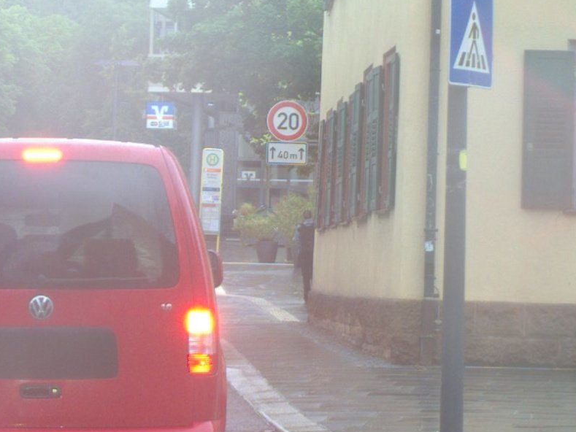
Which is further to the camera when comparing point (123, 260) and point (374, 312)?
point (374, 312)

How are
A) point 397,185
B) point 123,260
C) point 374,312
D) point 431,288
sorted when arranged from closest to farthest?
point 123,260 < point 431,288 < point 397,185 < point 374,312

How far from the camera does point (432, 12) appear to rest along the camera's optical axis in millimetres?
24417

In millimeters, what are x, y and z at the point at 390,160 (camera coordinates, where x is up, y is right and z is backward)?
(606, 1121, -27381)

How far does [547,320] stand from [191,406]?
1347 centimetres

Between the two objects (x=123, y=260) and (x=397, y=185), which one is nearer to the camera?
(x=123, y=260)

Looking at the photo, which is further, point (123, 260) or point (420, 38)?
point (420, 38)

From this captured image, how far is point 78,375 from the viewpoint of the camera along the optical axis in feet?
36.2

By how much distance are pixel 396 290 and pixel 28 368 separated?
52.5 feet

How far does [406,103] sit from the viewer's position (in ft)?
87.2

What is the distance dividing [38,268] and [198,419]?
0.98 meters

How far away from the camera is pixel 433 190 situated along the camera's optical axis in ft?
79.9

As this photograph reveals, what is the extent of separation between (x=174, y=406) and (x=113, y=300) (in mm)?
542

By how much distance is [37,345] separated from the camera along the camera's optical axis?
1101 centimetres

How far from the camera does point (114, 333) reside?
1109 centimetres

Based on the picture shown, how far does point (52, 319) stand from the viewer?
1105cm

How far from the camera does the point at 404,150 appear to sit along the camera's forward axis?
26.6 metres

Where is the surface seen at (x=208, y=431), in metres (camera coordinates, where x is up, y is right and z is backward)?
(-0.96, -0.36, -11.20)

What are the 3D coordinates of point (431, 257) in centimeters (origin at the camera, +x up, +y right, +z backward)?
(-40, 140, -2436)

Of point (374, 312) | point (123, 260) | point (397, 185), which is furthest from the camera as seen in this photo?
point (374, 312)

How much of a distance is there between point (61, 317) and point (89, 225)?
0.42 meters

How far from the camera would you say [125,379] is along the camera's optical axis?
11111 millimetres

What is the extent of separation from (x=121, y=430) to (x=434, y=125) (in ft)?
44.6
